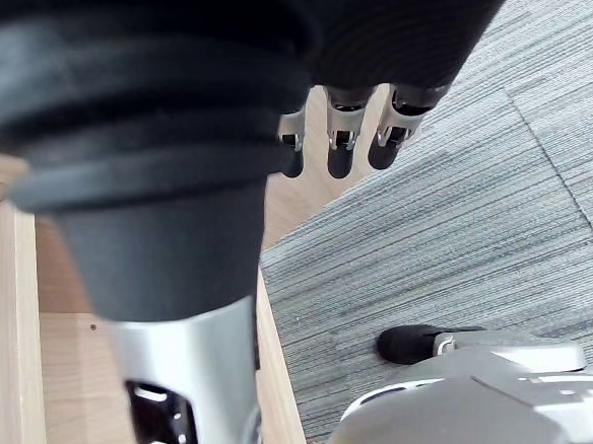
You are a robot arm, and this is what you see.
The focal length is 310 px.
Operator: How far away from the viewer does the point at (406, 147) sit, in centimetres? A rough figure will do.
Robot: 64 centimetres.
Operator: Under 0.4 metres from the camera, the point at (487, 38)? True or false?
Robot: False.
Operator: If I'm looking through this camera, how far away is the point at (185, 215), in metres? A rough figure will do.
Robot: 0.05 metres.
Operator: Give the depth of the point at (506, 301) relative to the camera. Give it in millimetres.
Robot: 503 millimetres.
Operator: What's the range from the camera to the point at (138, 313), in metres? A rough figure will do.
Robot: 0.05 metres.
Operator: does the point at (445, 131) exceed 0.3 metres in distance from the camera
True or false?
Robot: True.
